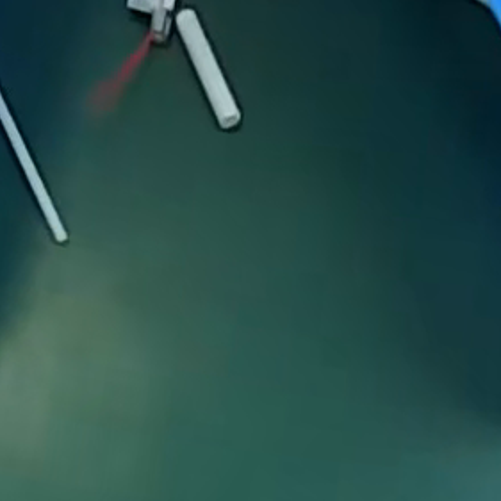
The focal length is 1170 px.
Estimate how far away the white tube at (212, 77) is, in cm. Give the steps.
Endpoints: (181, 9), (233, 128)
Real size ≈ 3.0 cm
Apparent size = √((233 - 181)² + (128 - 9)²) = 130 px
Depth = focal length · real size / apparent size = 1170 · 3.0 / 130 = 27.0 cm
